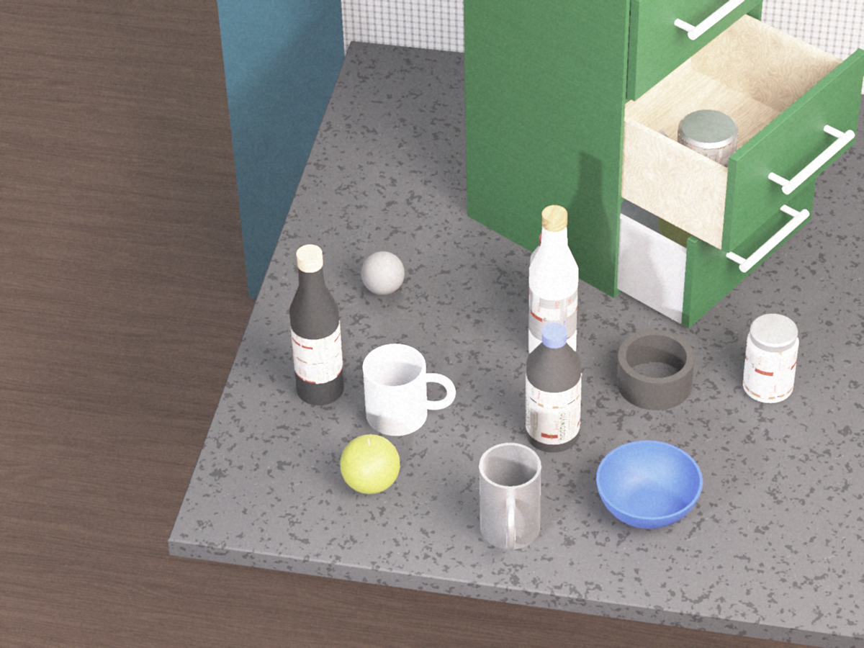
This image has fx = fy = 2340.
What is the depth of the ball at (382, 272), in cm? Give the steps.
Physical size ≈ 5.6 cm
Edge pixels: (367, 288), (398, 257)
Apparent size = √((398 − 367)² + (288 − 257)²) = 44 px
Depth = focal length × physical size / apparent size = 2340 × 5.6 / 44 = 297.8 cm
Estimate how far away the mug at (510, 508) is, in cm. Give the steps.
Physical size ≈ 12.7 cm
Edge pixels: (510, 443), (510, 550)
Apparent size = 550 − 443 = 107 px
Depth = focal length × physical size / apparent size = 2340 × 12.7 / 107 = 277.7 cm
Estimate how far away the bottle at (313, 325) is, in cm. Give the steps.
Physical size ≈ 5.9 cm
Edge pixels: (291, 327), (339, 323)
Apparent size = √((339 − 291)² + (327 − 323)²) = 48 px
Depth = focal length × physical size / apparent size = 2340 × 5.9 / 48 = 287.6 cm
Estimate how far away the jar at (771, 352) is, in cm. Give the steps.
Physical size ≈ 11.3 cm
Edge pixels: (765, 402), (776, 314)
Apparent size = √((776 − 765)² + (402 − 314)²) = 89 px
Depth = focal length × physical size / apparent size = 2340 × 11.3 / 89 = 297.1 cm
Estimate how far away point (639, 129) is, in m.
2.849
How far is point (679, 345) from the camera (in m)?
2.924
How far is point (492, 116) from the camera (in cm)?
301.5
